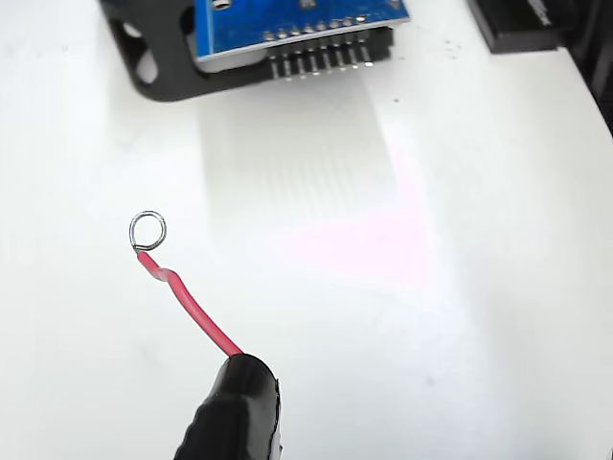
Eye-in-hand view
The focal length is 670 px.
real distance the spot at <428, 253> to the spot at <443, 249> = 0.7 centimetres
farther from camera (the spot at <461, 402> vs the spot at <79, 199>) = The spot at <79, 199>
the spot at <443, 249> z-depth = 29.0 centimetres
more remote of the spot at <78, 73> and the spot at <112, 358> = The spot at <78, 73>
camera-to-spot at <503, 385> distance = 25.9 centimetres
